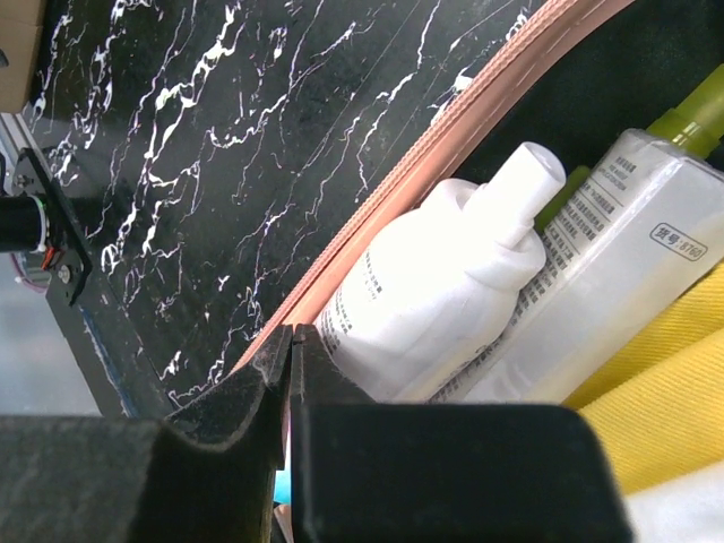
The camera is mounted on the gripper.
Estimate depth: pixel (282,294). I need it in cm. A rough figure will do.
33 cm
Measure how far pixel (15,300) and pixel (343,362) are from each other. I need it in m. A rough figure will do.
0.66 m
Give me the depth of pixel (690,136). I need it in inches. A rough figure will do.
6 in
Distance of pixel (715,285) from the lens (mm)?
122 mm
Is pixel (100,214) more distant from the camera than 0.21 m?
yes
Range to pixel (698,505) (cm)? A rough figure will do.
11 cm
